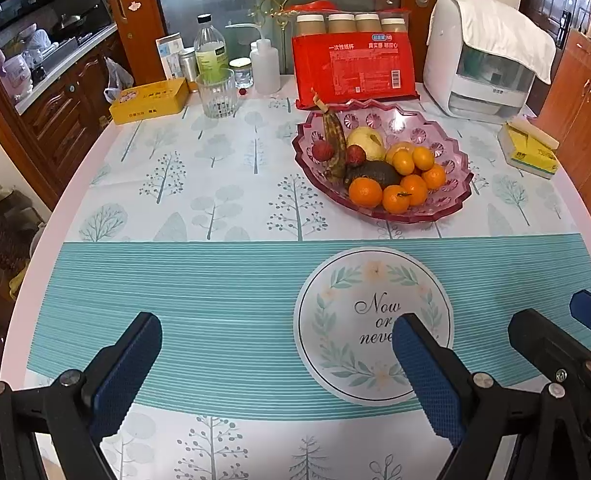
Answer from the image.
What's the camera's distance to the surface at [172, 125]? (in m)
Approximately 0.575 metres

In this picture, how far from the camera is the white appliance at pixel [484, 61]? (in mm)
Approximately 458 millimetres

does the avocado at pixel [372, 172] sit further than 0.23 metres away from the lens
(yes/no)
Yes

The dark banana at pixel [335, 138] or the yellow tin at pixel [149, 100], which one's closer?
The dark banana

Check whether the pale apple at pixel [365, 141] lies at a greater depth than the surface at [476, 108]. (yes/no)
No

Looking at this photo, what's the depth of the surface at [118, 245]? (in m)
Approximately 0.404 metres

